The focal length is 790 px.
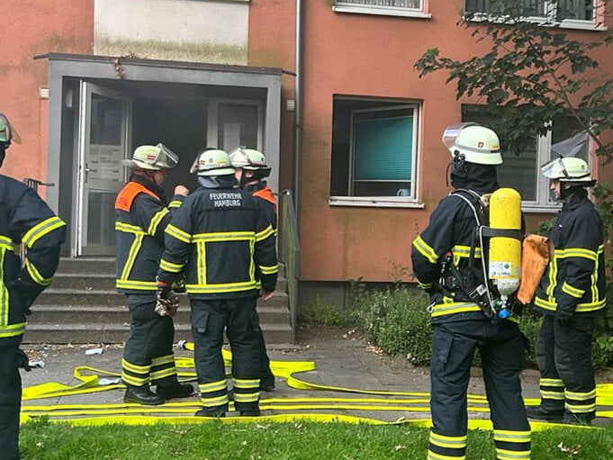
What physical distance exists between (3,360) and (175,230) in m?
1.94

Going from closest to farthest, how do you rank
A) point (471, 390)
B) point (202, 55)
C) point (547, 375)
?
point (547, 375), point (471, 390), point (202, 55)

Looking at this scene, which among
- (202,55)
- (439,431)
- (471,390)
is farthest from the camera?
(202,55)

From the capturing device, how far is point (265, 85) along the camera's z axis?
36.8ft

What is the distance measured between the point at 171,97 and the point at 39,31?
2091 mm

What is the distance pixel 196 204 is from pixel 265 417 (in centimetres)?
170

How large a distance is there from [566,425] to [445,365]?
215 cm

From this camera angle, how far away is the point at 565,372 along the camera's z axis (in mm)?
6167

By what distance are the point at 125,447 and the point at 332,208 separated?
7.25 m

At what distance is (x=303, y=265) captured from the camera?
11746 millimetres

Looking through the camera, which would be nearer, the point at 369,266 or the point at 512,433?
the point at 512,433

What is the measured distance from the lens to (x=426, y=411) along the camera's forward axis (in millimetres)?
6519

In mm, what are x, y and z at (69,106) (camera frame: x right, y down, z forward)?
(-3317, -1735, 11209)

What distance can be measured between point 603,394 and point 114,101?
783cm

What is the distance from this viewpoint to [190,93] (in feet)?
39.2

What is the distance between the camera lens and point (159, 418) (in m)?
6.02

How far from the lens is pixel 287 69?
1175 centimetres

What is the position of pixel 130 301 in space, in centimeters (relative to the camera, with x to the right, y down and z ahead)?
(-145, 59, 665)

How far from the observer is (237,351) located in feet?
20.3

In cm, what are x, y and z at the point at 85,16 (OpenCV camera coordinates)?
(-314, -304, 1133)

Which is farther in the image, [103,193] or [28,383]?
[103,193]

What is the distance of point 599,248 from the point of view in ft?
20.2

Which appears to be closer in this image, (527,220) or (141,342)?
(141,342)
